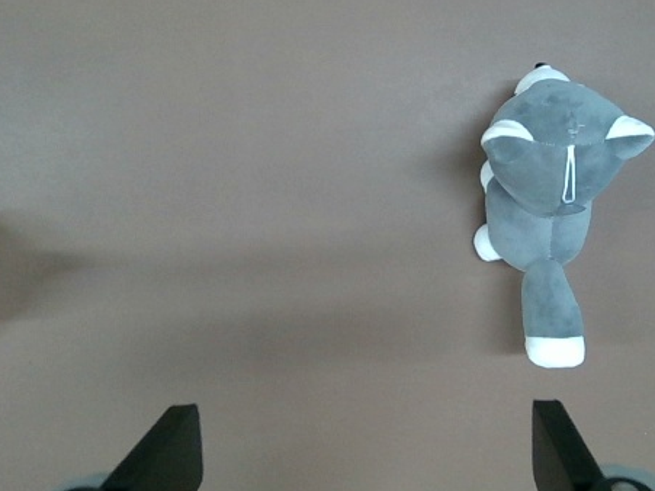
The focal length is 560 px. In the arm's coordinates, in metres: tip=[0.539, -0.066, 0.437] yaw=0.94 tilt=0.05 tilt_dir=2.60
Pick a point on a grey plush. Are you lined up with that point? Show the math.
Grey plush: at (556, 141)
Going straight down, the gripper lands at: (392, 235)
Error right in the image ≈ 0.135 m
Error up in the image ≈ 0.092 m
Image right, in the arm's axes = (cos(yaw), sin(yaw)) = (cos(0.94), sin(0.94)) = (0.590, 0.808)
Image up, in the arm's axes = (-sin(yaw), cos(yaw)) = (-0.808, 0.590)
Move = error right × image right + error up × image up = 0.135 × (0.590, 0.808) + 0.092 × (-0.808, 0.590) = (0.005, 0.163) m
Target = tip + move = (0.539, -0.066) + (0.005, 0.163) = (0.544, 0.097) m
Length of the move = √(0.005² + 0.163²) = 0.163 m
Lined up (within 0.02 m)? 0.163 ≥ 0.02, so no
